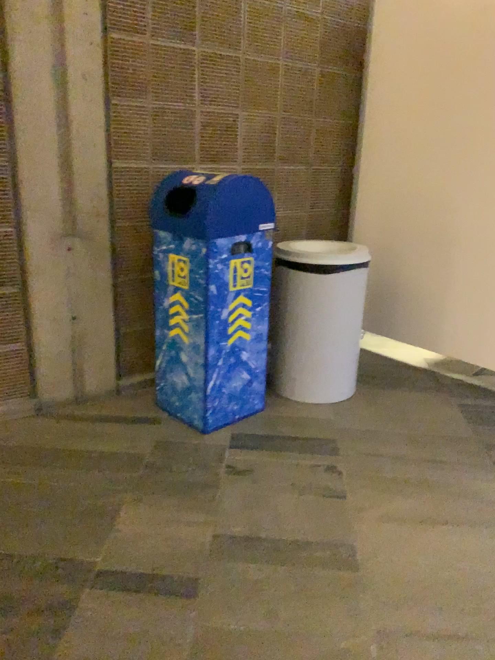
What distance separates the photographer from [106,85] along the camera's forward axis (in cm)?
226

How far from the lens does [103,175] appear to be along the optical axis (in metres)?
2.34

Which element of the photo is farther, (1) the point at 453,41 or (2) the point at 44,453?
(1) the point at 453,41

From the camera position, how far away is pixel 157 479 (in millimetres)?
2010

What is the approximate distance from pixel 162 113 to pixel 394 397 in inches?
69.4

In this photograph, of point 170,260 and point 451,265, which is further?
point 451,265

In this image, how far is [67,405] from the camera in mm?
2514

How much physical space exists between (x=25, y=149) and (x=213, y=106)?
923mm

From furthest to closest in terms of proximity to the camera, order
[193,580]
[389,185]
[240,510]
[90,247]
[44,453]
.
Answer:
[389,185], [90,247], [44,453], [240,510], [193,580]

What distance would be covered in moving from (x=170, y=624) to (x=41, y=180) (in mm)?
1668

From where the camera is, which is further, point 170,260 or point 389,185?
point 389,185

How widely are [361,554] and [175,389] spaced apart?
110 cm

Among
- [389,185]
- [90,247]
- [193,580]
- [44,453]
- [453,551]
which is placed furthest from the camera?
[389,185]

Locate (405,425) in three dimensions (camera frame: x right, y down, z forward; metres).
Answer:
(0.72, 0.47, 2.50)

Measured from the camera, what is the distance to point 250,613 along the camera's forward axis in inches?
56.7

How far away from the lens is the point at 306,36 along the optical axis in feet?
9.36

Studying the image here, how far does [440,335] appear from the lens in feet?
9.61

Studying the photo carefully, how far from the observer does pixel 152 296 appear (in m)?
2.57

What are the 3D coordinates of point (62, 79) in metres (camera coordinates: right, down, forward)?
(-0.72, -0.94, 2.14)

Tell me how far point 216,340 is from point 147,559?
35.4 inches

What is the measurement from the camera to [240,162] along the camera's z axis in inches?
110

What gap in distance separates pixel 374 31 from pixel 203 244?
174 centimetres

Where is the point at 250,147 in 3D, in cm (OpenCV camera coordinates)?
(2, -90, 281)
